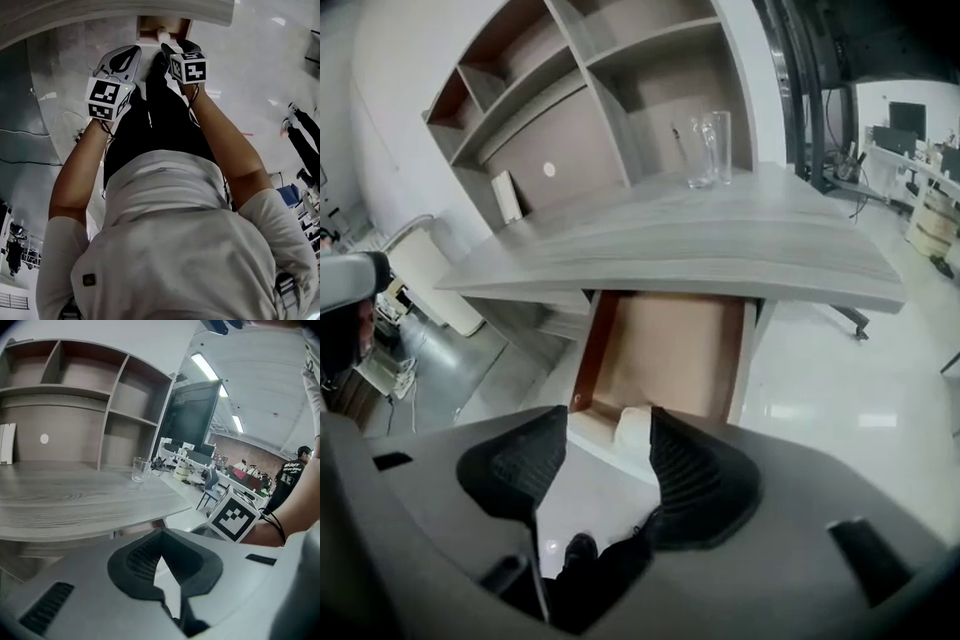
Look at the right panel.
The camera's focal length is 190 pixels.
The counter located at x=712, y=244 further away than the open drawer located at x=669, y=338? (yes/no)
no
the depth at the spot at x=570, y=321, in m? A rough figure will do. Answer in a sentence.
The z-distance from the camera to the spot at x=570, y=321 is 0.83 m.
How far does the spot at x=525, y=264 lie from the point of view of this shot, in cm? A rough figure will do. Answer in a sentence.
The spot at x=525, y=264 lies at roughly 22 cm from the camera.
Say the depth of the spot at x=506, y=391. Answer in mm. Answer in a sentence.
The range from the camera to the spot at x=506, y=391 is 783 mm.
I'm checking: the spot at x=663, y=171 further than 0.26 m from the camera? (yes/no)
yes
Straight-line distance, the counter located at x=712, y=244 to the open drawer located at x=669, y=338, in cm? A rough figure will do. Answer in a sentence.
Between the counter located at x=712, y=244 and the open drawer located at x=669, y=338, the distance is 14 cm.
